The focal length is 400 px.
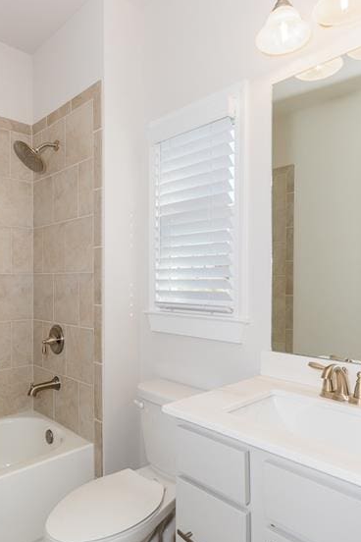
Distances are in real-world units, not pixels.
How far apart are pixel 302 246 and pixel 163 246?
2.37 feet

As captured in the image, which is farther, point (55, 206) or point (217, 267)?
point (55, 206)

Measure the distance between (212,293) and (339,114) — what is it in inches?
32.2

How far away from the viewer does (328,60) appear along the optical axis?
54.0 inches

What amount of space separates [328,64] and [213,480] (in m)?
1.39

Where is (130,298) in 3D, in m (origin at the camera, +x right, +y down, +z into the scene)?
(-0.26, 0.14, 2.05)

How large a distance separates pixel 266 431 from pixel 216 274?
31.1 inches

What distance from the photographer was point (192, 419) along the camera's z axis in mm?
1110

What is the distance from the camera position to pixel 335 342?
53.4 inches

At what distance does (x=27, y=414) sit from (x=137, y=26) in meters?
2.31

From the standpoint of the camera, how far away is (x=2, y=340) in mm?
2398

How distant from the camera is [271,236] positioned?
1.52 metres

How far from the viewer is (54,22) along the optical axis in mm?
2223

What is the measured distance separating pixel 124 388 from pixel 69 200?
3.48ft

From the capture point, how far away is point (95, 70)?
202cm

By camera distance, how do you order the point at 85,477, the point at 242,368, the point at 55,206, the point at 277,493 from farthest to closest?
the point at 55,206
the point at 85,477
the point at 242,368
the point at 277,493

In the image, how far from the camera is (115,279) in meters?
1.98

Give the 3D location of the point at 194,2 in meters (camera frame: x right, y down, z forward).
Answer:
(0.06, -1.21, 1.83)

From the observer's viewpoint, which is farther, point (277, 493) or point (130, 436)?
point (130, 436)

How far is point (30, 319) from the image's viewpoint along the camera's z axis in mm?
2537

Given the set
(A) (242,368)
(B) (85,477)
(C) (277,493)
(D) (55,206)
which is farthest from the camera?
(D) (55,206)

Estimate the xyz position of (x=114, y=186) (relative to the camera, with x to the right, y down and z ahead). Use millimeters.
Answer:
(-331, -422, 1983)
